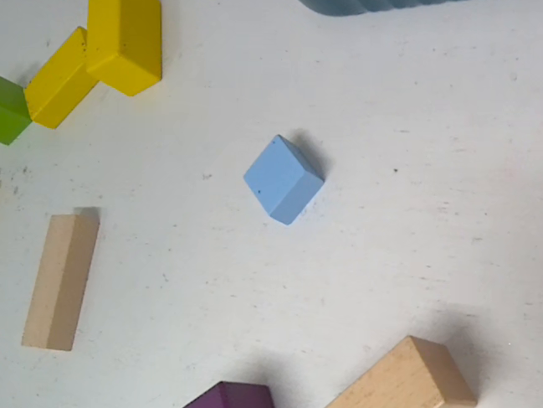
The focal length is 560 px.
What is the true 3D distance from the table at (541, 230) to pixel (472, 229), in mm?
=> 31
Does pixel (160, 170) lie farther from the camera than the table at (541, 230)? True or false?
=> true
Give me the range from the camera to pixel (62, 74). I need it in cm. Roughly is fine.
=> 45
